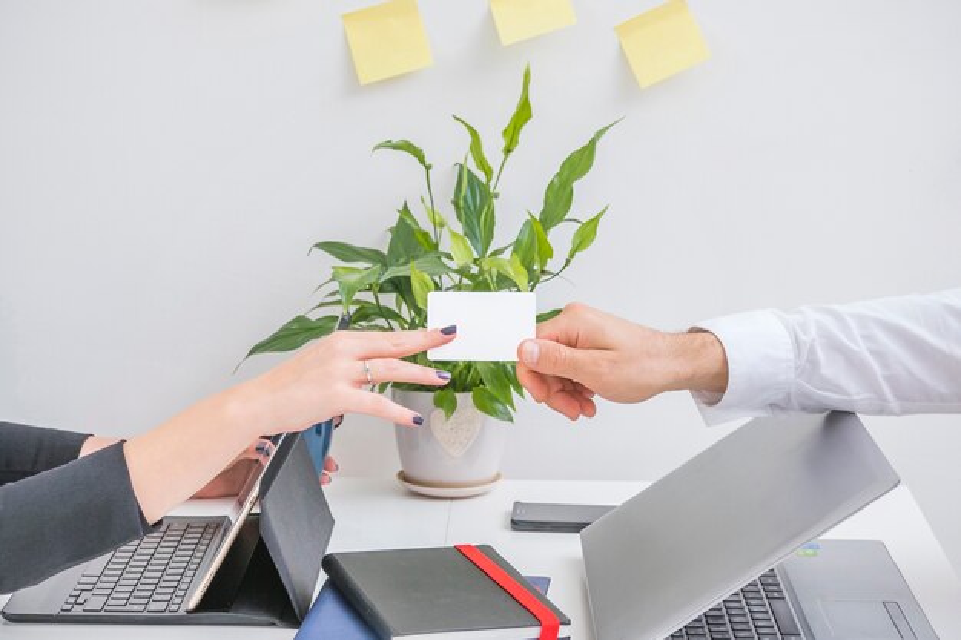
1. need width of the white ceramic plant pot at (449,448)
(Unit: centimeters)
11.2cm.
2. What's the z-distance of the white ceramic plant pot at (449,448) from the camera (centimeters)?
159.7cm.
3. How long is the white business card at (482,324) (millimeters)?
88mm.
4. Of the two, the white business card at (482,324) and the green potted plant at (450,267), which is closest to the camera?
The white business card.
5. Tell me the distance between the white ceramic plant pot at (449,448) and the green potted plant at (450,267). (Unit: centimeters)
18.1cm.
